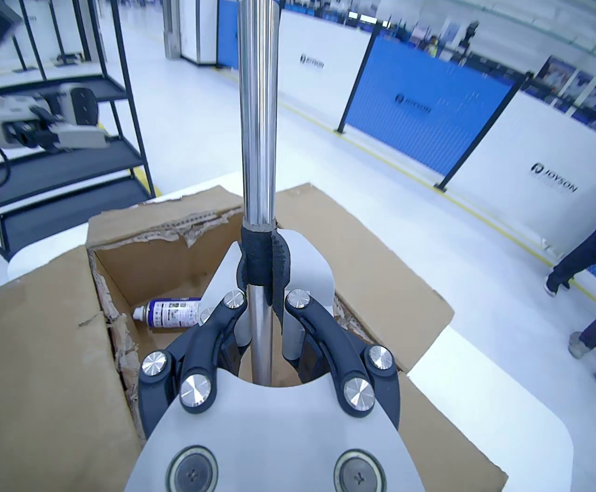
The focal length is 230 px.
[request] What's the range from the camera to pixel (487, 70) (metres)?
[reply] 2.051
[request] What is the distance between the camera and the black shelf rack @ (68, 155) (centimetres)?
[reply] 102.6
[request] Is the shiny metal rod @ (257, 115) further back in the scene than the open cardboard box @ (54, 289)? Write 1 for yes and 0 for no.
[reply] 0
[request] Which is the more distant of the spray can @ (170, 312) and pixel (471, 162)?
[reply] pixel (471, 162)
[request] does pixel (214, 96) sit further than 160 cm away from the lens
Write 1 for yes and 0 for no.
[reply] 1
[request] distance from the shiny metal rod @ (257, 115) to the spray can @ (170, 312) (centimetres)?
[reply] 32.7
